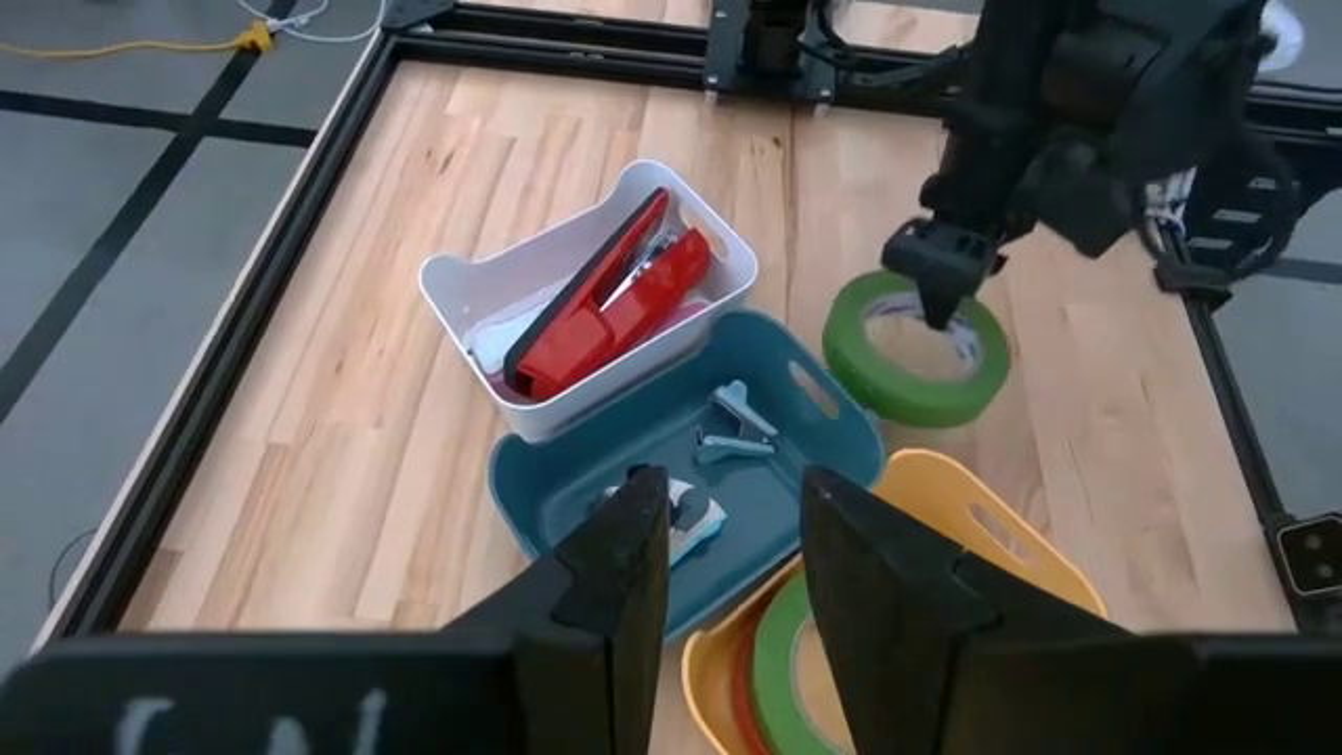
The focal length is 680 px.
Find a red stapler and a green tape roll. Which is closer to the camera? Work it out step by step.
Red stapler: pixel (640, 273), depth: about 46.3 cm
Green tape roll: pixel (919, 401), depth: about 41.5 cm
Depths: 41.5 < 46.3
Closer to the camera: green tape roll
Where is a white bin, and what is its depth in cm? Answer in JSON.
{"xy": [483, 292], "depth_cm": 47.9}
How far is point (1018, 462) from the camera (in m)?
0.483
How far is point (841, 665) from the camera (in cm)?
8.6
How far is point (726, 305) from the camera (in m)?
0.433
